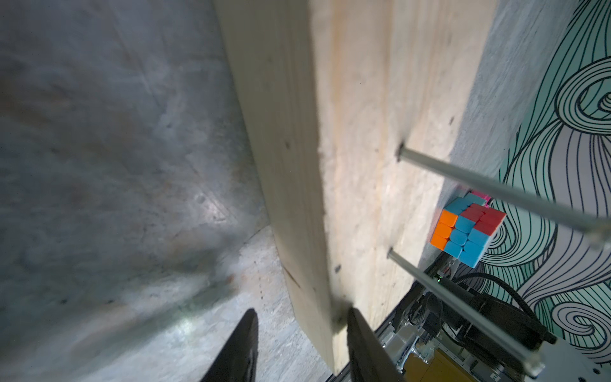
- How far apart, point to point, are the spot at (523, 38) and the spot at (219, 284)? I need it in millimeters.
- 339mm
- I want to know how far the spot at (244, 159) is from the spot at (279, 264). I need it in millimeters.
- 58mm
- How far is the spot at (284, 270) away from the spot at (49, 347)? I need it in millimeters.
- 81mm
